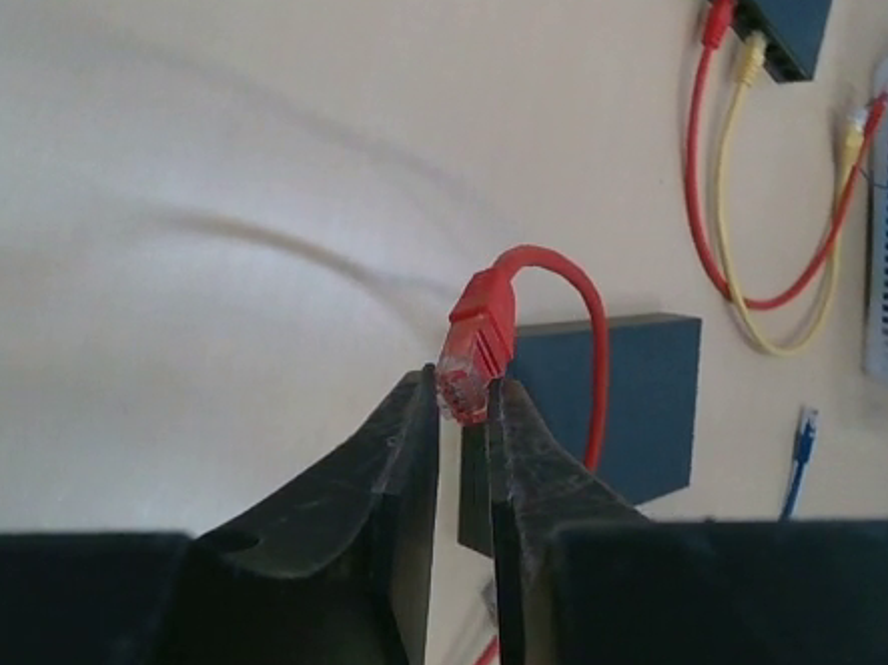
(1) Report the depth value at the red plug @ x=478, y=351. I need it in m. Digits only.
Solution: 0.148
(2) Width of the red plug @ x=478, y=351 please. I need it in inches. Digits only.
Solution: 0.5
